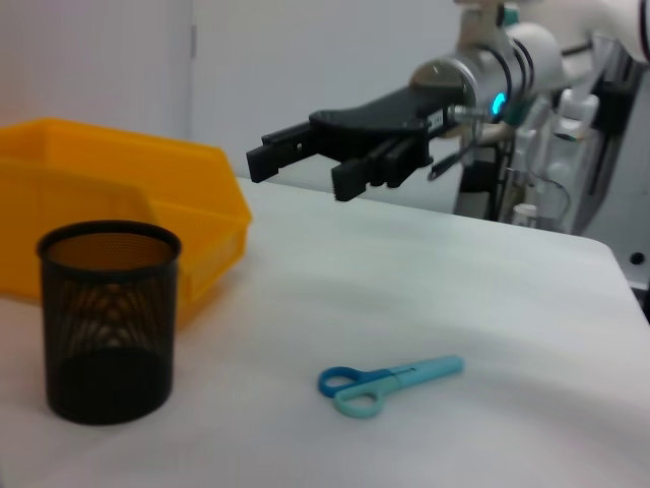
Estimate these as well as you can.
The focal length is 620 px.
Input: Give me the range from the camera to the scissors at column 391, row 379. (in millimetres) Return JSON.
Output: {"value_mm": 442}
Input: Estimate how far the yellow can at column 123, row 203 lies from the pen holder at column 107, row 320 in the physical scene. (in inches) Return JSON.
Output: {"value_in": 4.6}
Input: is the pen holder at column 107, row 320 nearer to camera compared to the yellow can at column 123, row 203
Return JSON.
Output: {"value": true}
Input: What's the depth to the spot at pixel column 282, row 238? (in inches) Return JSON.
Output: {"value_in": 27.5}
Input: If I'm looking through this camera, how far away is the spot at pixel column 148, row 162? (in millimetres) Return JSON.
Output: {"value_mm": 575}
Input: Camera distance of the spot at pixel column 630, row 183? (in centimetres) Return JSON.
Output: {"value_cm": 193.9}
